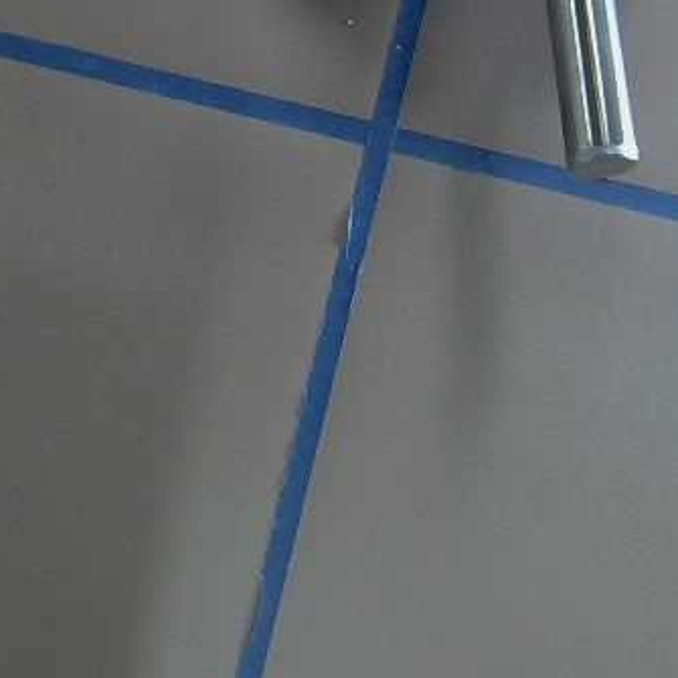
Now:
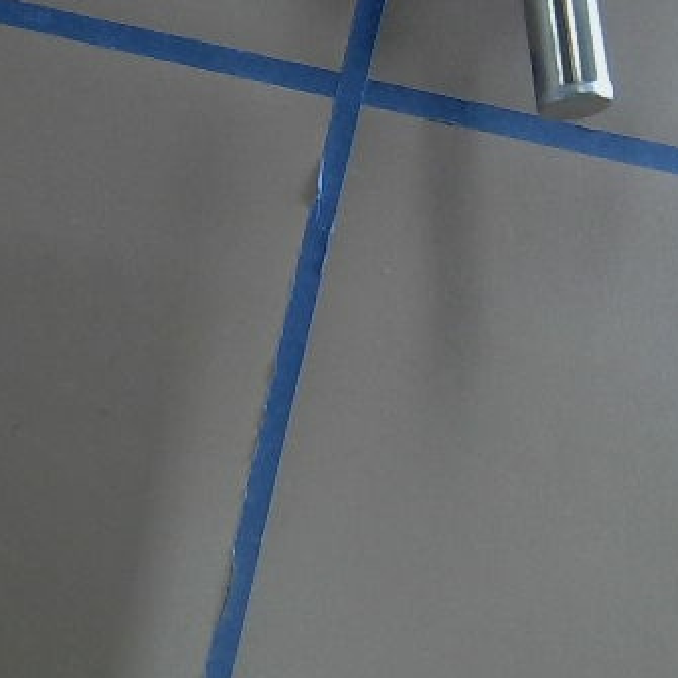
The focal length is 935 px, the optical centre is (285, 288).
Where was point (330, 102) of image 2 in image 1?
[361, 148]
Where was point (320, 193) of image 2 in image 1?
[350, 235]
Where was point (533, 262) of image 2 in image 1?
[551, 304]
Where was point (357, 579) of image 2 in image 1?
[379, 606]
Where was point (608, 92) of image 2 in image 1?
[633, 153]
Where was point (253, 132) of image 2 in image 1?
[287, 176]
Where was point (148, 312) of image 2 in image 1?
[184, 345]
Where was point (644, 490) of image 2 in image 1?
[654, 524]
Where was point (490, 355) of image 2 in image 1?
[509, 392]
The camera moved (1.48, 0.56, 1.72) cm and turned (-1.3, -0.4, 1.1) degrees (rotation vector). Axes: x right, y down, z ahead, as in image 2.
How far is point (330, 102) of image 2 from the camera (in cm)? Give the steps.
In image 1: (361, 148)
Lens distortion: small
Corrected for the turn = (361, 148) rotated by (1.3, 0.4, -1.1) degrees = (365, 125)
Disparity in x = 365 − 330 = 35 px
Pixels from centre = 365 − 285 = 80 px
Depth = (focal length × move right − pixels from centre × move ahead) / disparity = (935 × 1.48 − 80 × 1.72) / 35 = (1383.8 − 137.6) / 35 = 1246.2 / 35 = 35.6 cm
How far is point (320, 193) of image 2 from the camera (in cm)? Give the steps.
In image 1: (350, 235)
Lens distortion: small
Corrected for the turn = (350, 235) rotated by (1.3, 0.4, -1.1) degrees = (355, 212)
Disparity in x = 355 − 320 = 35 px
Pixels from centre = 355 − 285 = 70 px
Depth = (focal length × move right − pixels from centre × move ahead) / disparity = (935 × 1.48 − 70 × 1.72) / 35 = (1383.8 − 120.4) / 35 = 1263.4 / 35 = 36.1 cm
